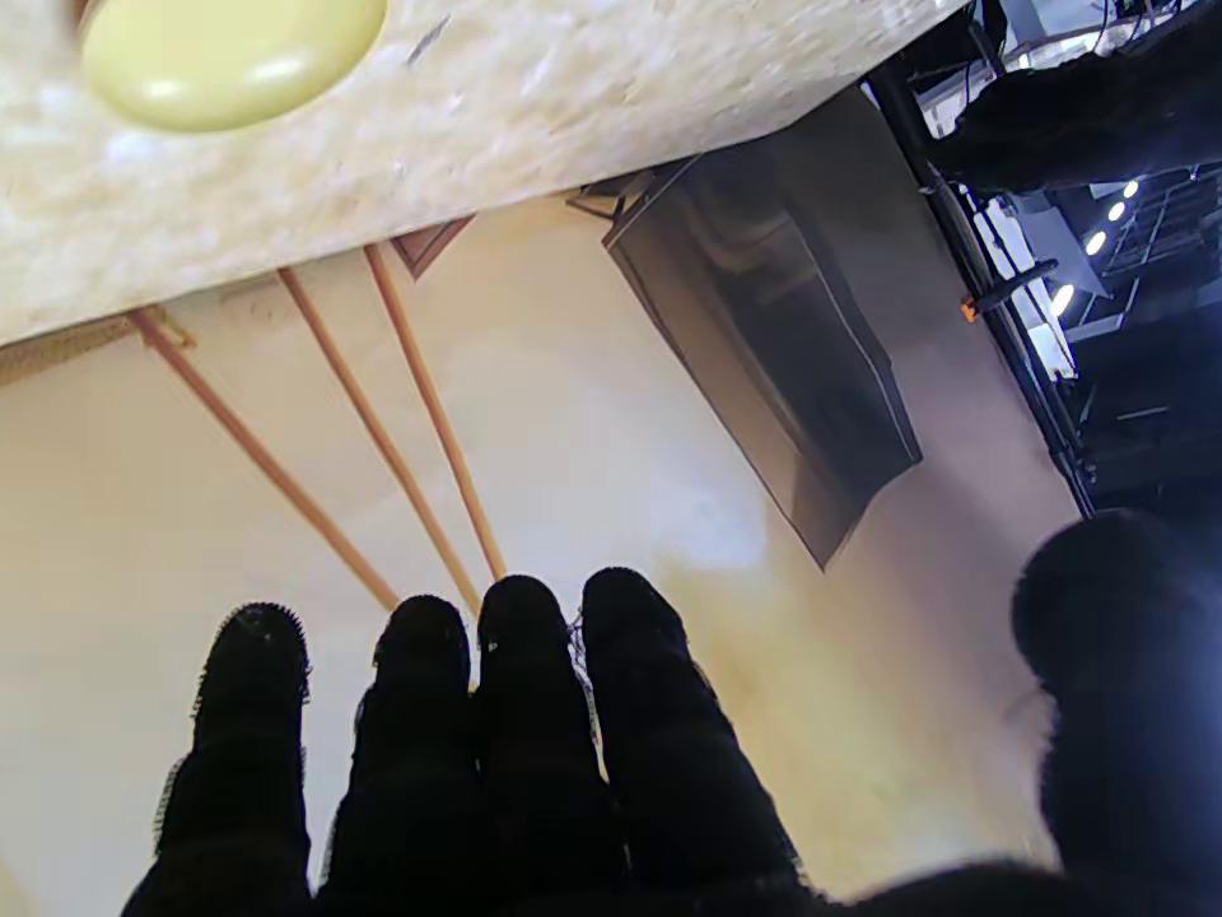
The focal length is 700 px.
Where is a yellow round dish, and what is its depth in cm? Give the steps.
Pixel: (227, 51)
Edges: (82, 66), (354, 66)
Apparent size = 354 - 82 = 272 px
Actual size ≈ 9.1 cm
Depth = focal length × actual size / apparent size = 700 × 9.1 / 272 = 23.4 cm
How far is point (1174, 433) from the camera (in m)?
3.68
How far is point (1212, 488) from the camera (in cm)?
360.1
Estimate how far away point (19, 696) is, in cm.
34.9
